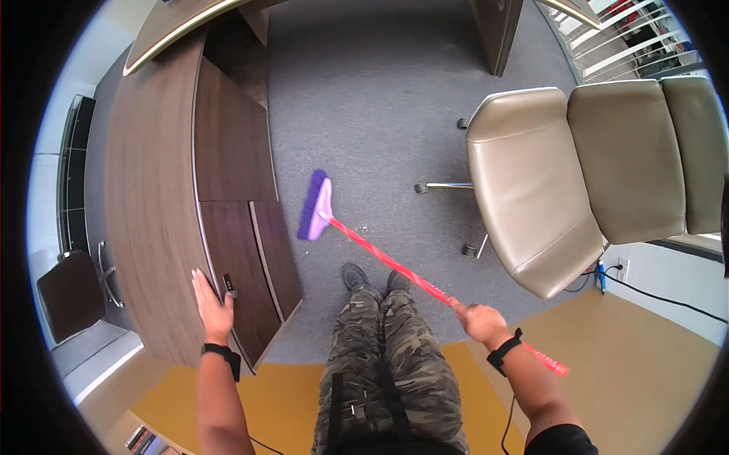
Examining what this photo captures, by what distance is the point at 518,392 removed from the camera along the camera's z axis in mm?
287

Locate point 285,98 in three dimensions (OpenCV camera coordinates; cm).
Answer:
(-49.3, -63.9, 96.7)

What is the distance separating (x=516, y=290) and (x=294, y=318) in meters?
1.252

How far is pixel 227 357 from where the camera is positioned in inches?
12.61

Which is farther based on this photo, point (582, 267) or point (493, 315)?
point (582, 267)

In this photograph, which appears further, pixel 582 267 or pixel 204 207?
pixel 582 267

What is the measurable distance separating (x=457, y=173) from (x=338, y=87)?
0.716 meters

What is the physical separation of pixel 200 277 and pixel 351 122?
0.893 meters

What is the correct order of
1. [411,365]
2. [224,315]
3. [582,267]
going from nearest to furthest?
1. [224,315]
2. [411,365]
3. [582,267]

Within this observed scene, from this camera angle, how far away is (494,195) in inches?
24.40

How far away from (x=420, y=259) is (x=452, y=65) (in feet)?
3.430

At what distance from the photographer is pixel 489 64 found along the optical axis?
3.344 ft

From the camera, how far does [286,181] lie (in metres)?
1.010

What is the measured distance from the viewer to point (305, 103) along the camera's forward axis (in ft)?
3.210

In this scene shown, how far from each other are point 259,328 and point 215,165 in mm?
482

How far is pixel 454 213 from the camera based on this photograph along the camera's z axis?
1.086 meters

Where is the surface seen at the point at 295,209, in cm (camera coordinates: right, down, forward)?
(-40.8, -7.2, 102.5)

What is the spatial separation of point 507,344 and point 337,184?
2.976 ft

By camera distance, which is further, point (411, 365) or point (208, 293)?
point (411, 365)

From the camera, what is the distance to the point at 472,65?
3.307ft

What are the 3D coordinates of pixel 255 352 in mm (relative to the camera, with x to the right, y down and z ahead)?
(-354, 349, 504)

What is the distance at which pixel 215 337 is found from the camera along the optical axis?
1.085ft

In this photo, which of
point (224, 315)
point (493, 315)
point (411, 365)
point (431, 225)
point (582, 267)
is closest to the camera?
point (224, 315)
